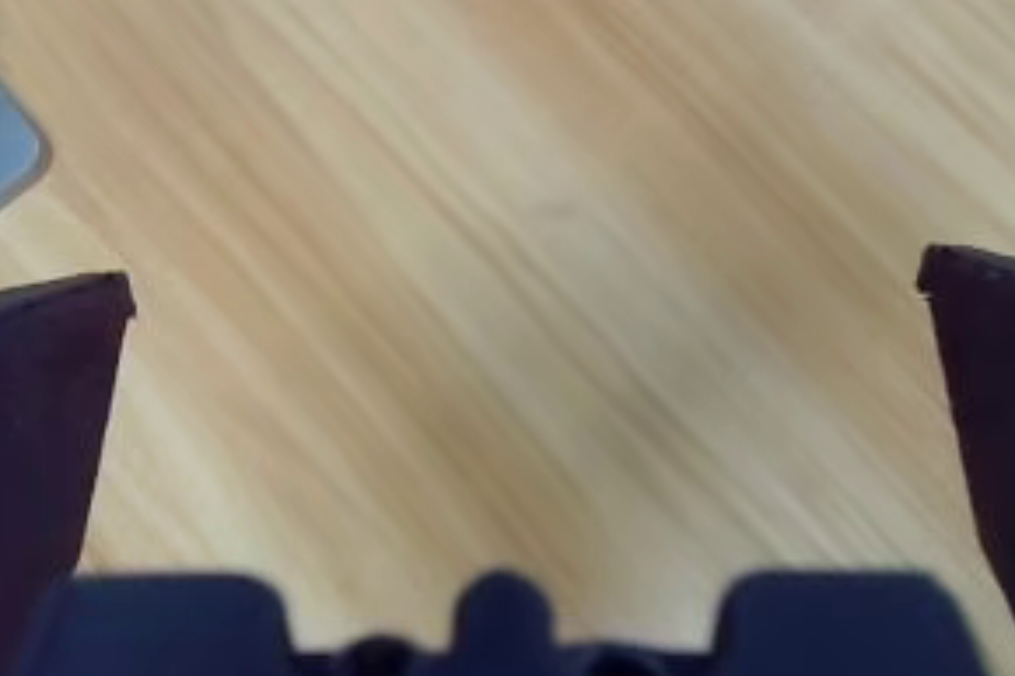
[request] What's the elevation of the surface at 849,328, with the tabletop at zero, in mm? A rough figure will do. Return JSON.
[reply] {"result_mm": 0}
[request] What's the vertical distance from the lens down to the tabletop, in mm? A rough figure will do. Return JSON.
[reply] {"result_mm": 327}
